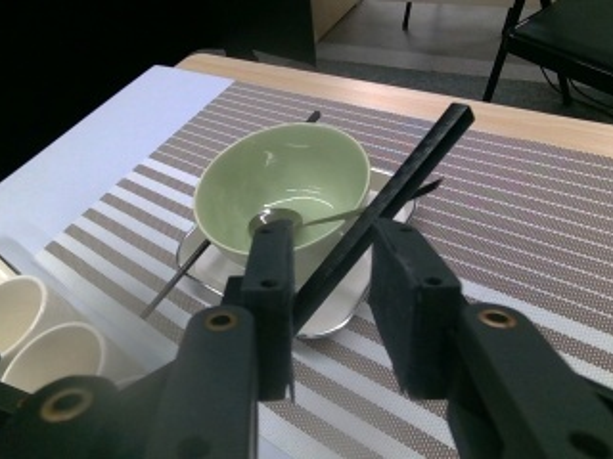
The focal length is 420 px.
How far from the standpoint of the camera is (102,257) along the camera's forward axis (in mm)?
355

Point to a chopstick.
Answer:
[389,205]

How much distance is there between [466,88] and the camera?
4.709 ft

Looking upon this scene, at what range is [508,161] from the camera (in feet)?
1.117

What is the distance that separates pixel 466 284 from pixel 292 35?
1317mm

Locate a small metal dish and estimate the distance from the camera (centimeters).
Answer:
(341,310), 27.8 centimeters

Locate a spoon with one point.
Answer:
(294,220)

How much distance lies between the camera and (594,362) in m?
0.234

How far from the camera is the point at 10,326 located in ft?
0.913

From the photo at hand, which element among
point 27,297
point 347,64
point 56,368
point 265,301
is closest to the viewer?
point 265,301

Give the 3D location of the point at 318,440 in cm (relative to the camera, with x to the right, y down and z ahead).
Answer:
(0.7, 11.9, 23.4)

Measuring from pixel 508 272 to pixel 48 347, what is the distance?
289mm

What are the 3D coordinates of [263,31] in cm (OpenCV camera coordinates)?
(-14.9, -68.5, 142.7)

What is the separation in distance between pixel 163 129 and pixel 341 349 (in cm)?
32.9

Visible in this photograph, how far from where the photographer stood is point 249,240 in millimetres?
316

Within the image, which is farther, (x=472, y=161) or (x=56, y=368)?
(x=472, y=161)

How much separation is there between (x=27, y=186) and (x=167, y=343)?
286 millimetres

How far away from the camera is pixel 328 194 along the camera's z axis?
32.1 cm

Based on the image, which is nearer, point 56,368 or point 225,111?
point 56,368

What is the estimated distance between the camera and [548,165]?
330 millimetres
